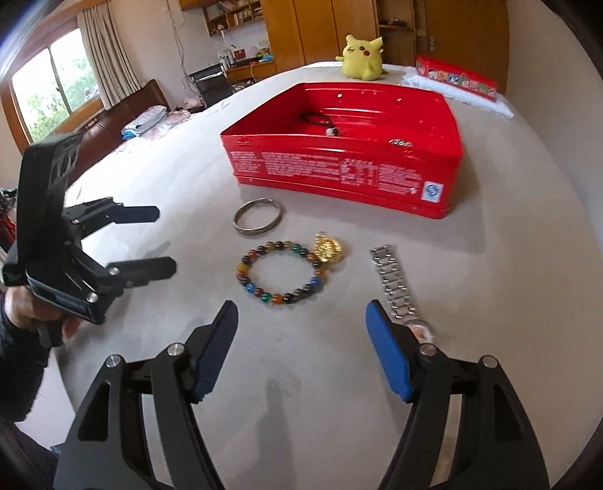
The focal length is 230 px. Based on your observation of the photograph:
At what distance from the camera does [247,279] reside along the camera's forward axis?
0.574 feet

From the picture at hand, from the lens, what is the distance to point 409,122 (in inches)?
12.29

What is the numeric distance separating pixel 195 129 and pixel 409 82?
59.8 cm

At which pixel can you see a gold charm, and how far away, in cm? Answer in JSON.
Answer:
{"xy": [329, 247], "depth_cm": 18.2}

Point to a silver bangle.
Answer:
(257, 217)

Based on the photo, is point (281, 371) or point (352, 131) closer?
point (281, 371)

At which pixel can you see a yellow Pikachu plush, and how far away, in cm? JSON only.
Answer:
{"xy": [362, 57], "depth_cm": 48.0}

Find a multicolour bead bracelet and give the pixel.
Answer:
[281,273]

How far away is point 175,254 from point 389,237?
0.21 metres

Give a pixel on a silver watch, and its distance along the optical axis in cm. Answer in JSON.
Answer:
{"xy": [398, 290], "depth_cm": 15.5}

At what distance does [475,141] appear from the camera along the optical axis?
10.78 inches

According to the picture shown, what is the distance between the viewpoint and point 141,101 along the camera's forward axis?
1.69 metres

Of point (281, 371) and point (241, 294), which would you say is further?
point (241, 294)

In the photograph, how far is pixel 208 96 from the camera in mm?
1978

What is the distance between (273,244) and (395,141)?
225 millimetres

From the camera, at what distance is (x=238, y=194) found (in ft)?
0.84

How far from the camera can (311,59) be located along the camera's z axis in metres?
1.70

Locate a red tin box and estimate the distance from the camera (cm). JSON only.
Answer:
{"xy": [339, 177], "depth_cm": 20.4}

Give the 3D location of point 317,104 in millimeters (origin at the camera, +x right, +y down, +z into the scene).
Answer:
(27, -257, 359)

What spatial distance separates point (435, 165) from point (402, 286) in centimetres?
9.8

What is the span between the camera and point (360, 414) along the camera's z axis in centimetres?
10.8

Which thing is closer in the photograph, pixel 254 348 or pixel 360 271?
pixel 254 348

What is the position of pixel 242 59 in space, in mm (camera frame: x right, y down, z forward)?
(-843, -2633, 2377)
